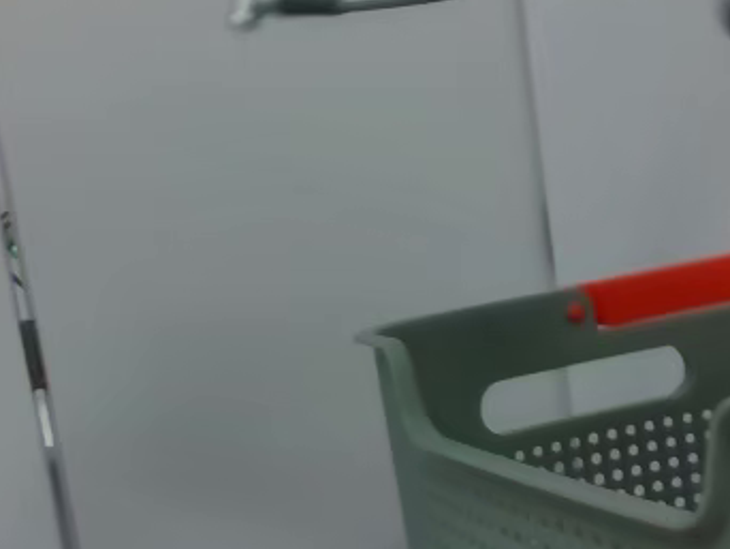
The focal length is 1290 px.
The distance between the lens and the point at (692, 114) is 0.756 m.
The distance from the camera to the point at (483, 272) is 0.898 m.
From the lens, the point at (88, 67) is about 0.802 m away.
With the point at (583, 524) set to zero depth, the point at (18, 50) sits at 0.389 m.
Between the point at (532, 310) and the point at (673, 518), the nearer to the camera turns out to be the point at (673, 518).
